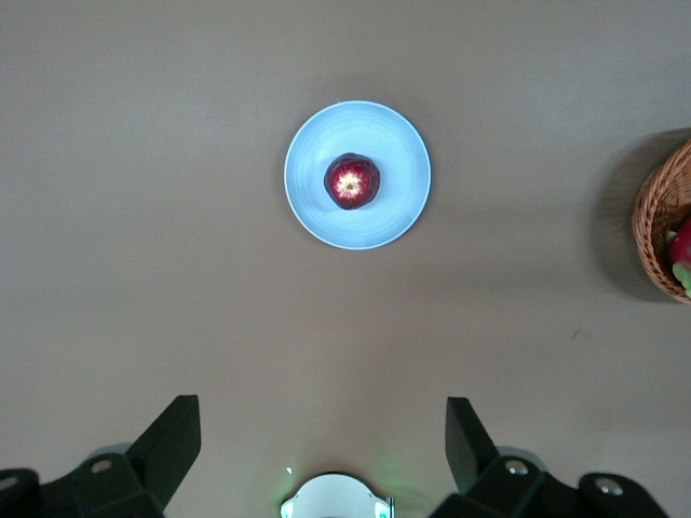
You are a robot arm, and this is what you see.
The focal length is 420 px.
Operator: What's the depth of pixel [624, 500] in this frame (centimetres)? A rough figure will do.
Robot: The camera is 9cm from pixel [624, 500].
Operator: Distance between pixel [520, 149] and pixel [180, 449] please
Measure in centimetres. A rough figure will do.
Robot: Best guess: 58cm.
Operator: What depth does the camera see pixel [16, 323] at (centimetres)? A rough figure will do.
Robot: 66cm.
